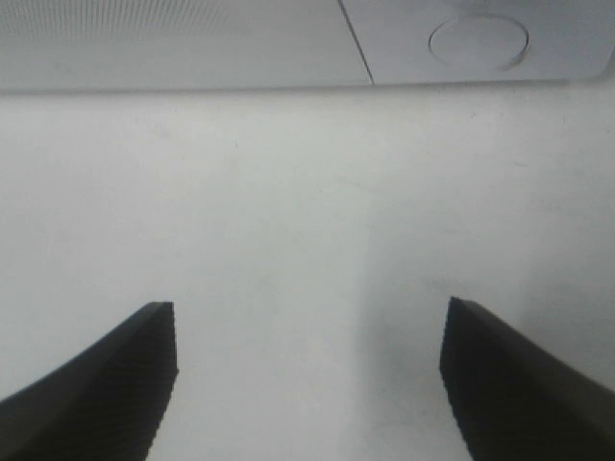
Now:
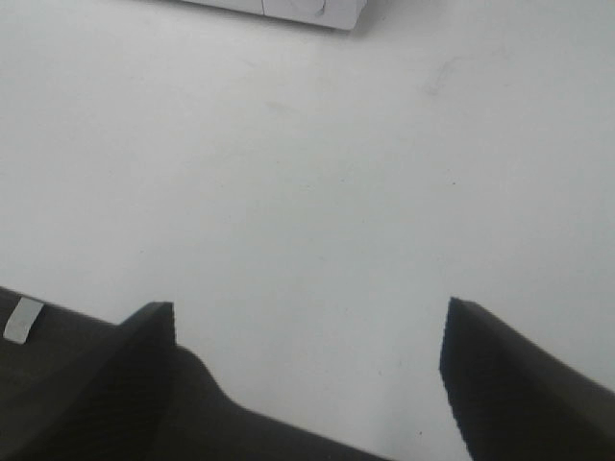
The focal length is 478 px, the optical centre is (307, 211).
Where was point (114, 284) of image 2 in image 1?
out of view
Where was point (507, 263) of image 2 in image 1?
out of view
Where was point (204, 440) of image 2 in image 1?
out of view
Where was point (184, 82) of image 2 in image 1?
[254, 272]
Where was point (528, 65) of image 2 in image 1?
out of view
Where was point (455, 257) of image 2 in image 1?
out of view
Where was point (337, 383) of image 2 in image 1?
out of view
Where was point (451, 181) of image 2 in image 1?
out of view
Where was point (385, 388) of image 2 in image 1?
out of view
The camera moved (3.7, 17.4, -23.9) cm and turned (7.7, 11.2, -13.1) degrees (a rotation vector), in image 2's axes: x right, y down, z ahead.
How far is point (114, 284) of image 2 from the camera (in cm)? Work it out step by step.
Same point in image 1: out of view, so can't triangulate
Depth by eye: about 37.6 cm
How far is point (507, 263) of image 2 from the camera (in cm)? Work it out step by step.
Same point in image 1: out of view, so can't triangulate
Depth by eye: about 36.2 cm
